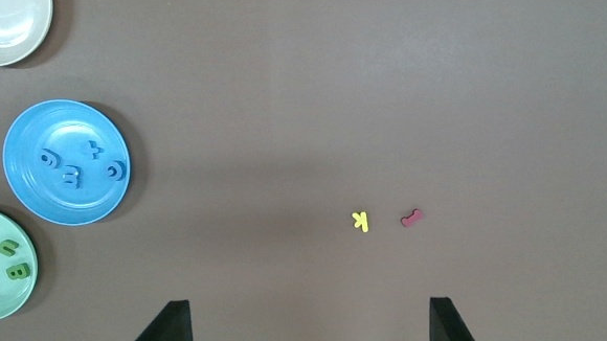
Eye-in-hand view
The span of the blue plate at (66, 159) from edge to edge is 19.8 cm.
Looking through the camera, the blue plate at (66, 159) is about 63.8 cm away.
